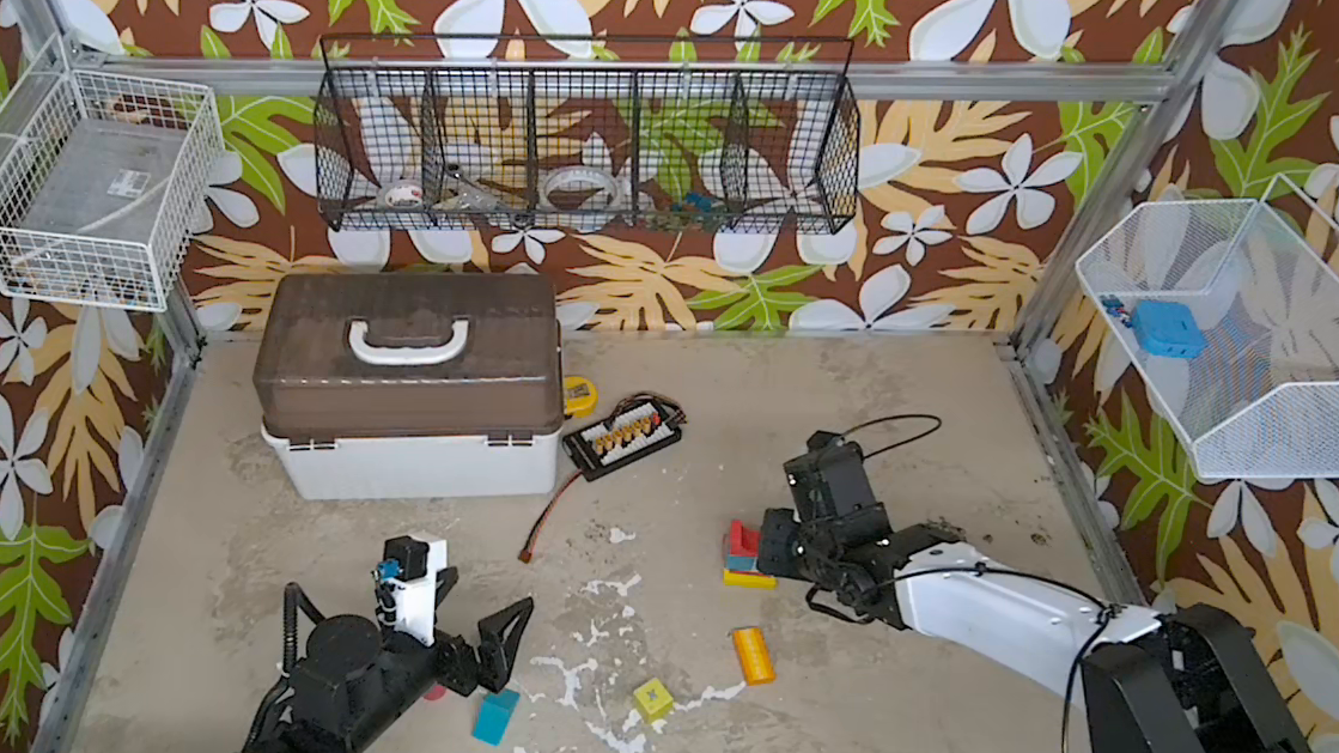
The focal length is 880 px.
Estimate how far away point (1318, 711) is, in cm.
77.7
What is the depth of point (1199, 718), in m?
0.517
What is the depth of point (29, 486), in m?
0.902
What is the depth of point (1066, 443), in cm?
117.7
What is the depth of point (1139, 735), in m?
0.457
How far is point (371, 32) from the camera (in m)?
0.928
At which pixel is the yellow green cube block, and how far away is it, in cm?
(652, 698), 87.6 cm
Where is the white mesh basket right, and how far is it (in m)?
(1309, 359), 0.786 m
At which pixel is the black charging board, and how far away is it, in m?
(641, 424), 1.110 m
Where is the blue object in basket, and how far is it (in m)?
(1168, 328), 0.876 m
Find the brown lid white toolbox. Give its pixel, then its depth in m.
(418, 388), 0.891 m
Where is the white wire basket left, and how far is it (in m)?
(91, 186), 0.873 m
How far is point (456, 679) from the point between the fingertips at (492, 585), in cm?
10.7
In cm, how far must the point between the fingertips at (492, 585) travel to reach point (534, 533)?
19.0
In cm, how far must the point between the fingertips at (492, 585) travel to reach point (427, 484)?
22.5
